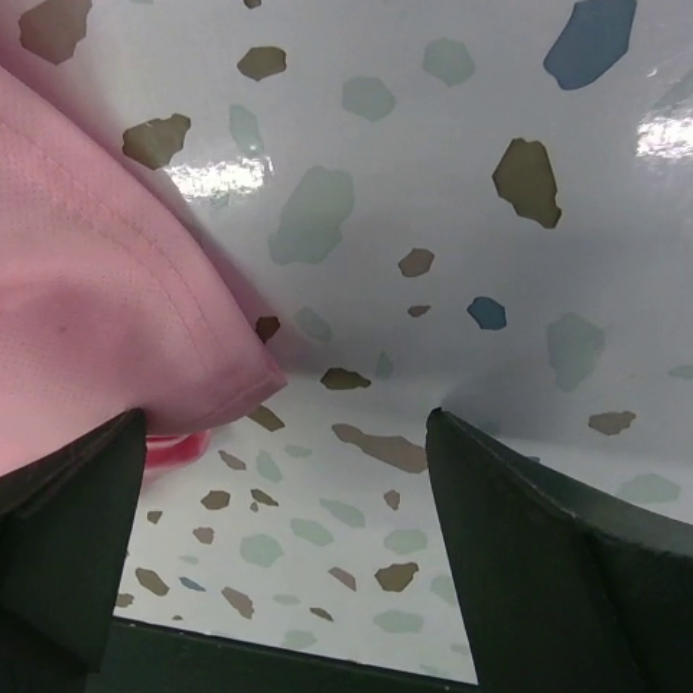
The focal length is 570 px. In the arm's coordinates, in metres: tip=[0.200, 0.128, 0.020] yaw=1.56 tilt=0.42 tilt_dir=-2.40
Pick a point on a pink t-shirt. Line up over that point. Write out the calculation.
Pink t-shirt: pixel (19, 289)
Going straight down, the gripper lands at: (300, 392)
Gap right in the picture ≈ -0.063 m
Gap up in the picture ≈ 0.035 m
Picture right, in the arm's axes = (cos(yaw), sin(yaw)) = (cos(1.56), sin(1.56)) = (0.011, 1.000)
Picture up, in the arm's axes = (-sin(yaw), cos(yaw)) = (-1.000, 0.011)
Move = gap right · picture right + gap up · picture up = -0.063 · (0.011, 1.000) + 0.035 · (-1.000, 0.011) = (-0.036, -0.063) m
Target = tip + move = (0.200, 0.128) + (-0.036, -0.063) = (0.164, 0.065) m
Length of the move = √((-0.036)² + (-0.063)²) = 0.073 m
Already lined up (within 0.02 m)? 0.073 ≥ 0.02, so no
